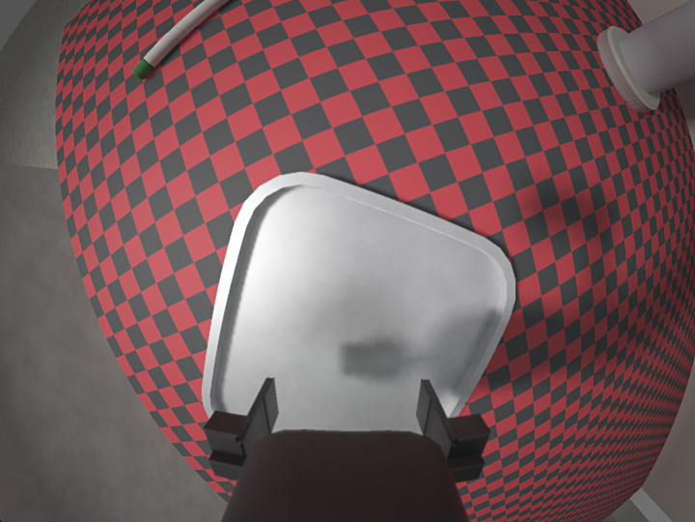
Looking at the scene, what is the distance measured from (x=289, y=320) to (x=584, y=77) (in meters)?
0.291

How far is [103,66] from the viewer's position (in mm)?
128

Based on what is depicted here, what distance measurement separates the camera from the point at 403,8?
0.416 feet

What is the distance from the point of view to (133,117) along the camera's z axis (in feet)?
0.450

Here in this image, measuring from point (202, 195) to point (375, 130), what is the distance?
10.7 cm

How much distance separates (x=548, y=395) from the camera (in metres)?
0.165

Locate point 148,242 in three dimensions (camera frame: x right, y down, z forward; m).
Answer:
(-0.132, -0.012, 0.150)

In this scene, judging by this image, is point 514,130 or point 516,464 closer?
point 514,130

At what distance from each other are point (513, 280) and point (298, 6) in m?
0.222

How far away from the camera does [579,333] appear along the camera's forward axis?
15.8cm

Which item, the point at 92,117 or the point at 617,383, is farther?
the point at 617,383

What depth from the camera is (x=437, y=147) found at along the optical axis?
0.464 ft

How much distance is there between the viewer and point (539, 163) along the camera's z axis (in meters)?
0.141

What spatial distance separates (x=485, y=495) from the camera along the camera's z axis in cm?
18.3

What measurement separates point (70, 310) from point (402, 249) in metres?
0.595

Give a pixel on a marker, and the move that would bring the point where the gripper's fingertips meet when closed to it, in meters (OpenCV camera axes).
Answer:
(176,37), offset (-0.119, -0.218, 0.005)

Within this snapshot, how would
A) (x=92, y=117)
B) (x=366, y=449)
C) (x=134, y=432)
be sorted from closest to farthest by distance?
1. (x=366, y=449)
2. (x=92, y=117)
3. (x=134, y=432)

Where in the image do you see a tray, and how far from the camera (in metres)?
(351,308), 0.151 metres

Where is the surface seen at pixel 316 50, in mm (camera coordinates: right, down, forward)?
(-19, -127, 133)
